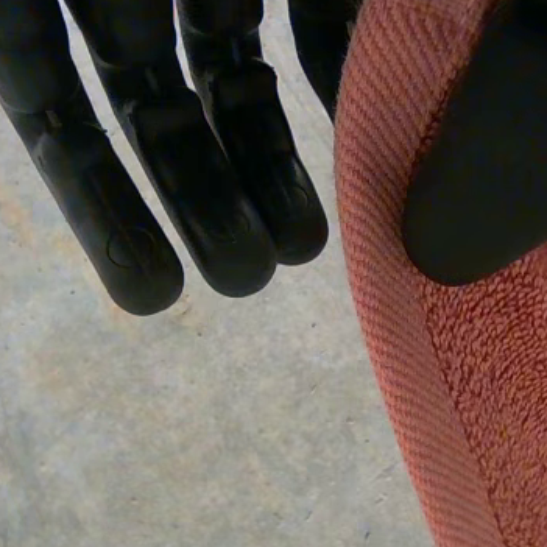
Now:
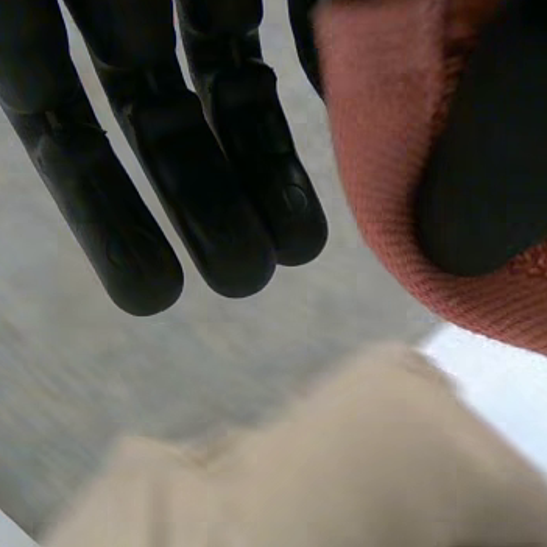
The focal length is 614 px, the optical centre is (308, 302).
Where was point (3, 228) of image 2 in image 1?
[87, 424]
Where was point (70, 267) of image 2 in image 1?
[137, 466]
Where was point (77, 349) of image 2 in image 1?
[128, 546]
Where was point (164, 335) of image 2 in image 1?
[210, 543]
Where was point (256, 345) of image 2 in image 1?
out of view
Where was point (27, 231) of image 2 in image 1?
[106, 429]
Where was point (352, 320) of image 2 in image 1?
out of view
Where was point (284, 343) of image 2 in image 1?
out of view
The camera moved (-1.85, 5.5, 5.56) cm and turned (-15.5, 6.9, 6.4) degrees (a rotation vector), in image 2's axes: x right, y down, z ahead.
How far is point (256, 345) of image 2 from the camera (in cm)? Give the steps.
Match in image 1: out of view, so can't triangulate
Depth ≈ 62.0 cm
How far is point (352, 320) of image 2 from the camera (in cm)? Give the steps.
Match in image 1: out of view, so can't triangulate
Depth ≈ 64.1 cm
